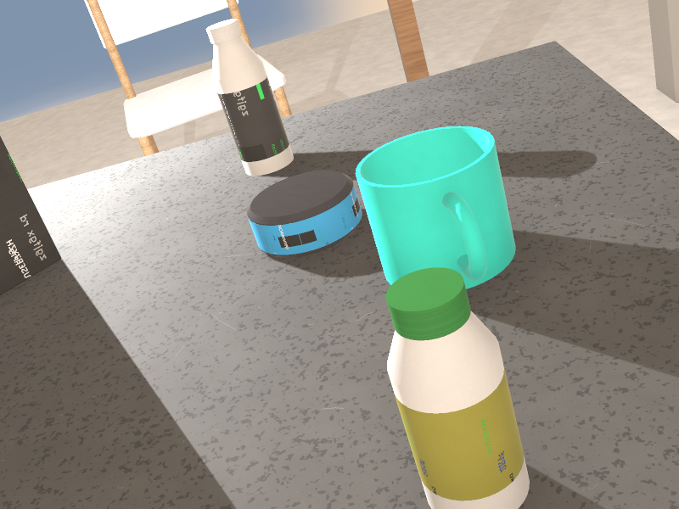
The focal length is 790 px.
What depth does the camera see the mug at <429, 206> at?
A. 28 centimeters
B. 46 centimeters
B
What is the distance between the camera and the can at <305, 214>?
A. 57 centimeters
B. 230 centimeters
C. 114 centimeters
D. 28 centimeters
A
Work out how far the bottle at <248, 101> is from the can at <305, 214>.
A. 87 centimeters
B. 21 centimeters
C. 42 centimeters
B
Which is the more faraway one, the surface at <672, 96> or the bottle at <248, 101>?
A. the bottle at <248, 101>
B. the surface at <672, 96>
B
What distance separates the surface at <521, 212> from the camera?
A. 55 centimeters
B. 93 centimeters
A
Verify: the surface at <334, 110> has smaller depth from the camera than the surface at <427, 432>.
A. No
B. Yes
A
